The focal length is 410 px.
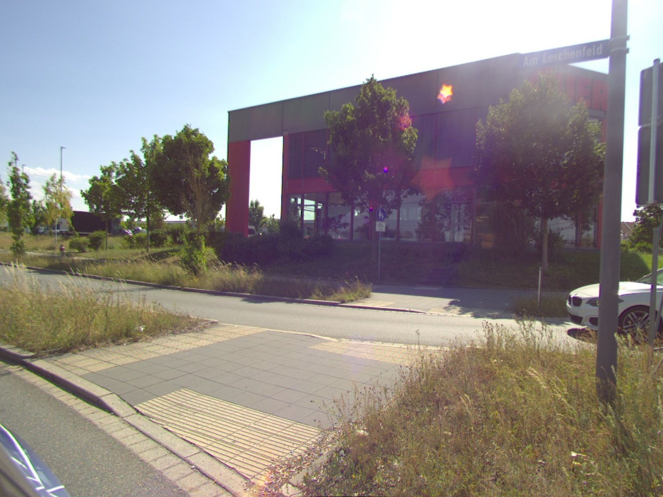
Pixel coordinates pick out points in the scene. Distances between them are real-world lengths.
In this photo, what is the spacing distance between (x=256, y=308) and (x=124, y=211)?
2220cm

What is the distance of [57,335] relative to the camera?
6.05m

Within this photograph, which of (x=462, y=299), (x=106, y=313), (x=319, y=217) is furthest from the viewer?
(x=319, y=217)

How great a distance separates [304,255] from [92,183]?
65.7ft

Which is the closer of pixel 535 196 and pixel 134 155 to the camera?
pixel 535 196

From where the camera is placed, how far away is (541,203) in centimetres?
1514

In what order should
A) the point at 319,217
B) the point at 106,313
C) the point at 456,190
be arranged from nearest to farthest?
the point at 106,313, the point at 456,190, the point at 319,217

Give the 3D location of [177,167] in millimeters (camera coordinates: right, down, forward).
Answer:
(-9143, -4679, 25164)

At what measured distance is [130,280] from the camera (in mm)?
17003

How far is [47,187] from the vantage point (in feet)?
124

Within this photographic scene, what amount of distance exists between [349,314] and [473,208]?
22414 mm

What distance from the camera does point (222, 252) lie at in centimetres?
2325

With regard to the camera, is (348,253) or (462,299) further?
(348,253)

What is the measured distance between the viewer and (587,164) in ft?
48.8

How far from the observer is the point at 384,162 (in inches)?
742

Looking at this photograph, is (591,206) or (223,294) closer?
(223,294)

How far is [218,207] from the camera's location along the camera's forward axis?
26.9m

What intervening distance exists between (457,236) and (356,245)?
6.40 m

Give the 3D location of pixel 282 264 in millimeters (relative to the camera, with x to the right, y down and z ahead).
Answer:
(-2672, 864, 22908)

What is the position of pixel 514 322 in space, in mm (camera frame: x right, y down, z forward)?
(4092, 1616, 9038)

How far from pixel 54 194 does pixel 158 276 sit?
94.4ft

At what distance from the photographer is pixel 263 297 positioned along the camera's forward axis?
1286 centimetres

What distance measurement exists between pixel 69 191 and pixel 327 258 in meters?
28.9
